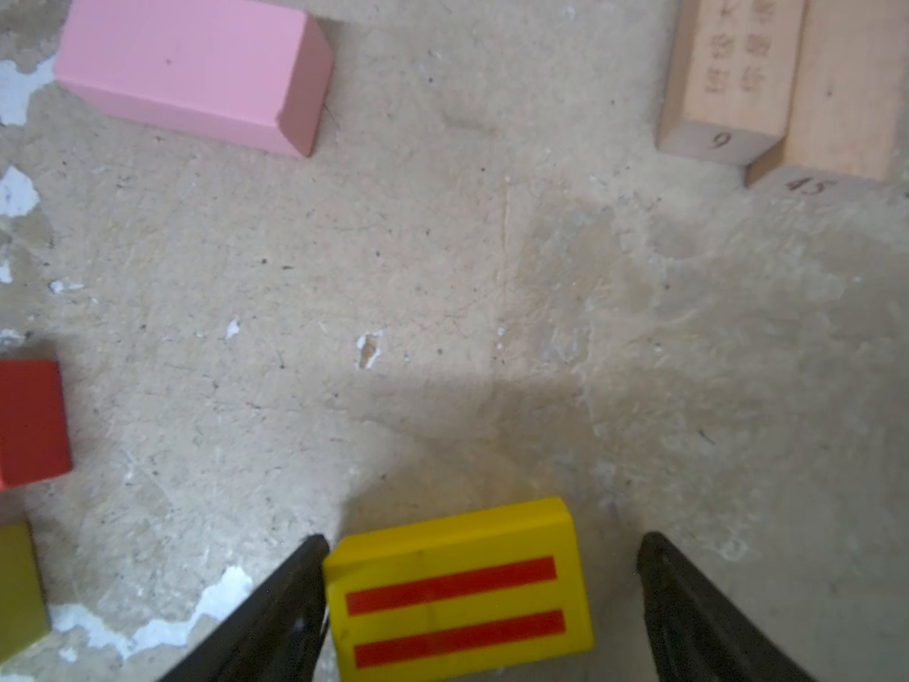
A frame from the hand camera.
Relative to the pink block at (221, 69), is the camera's pointing error a leftward one?
a. no b. yes
a
A robot computes the horizontal offset from the pink block at (221, 69) to the striped yellow block at (456, 595) in image pixels, with x increasing rightward. Is that offset positive or negative?
a. positive b. negative
a
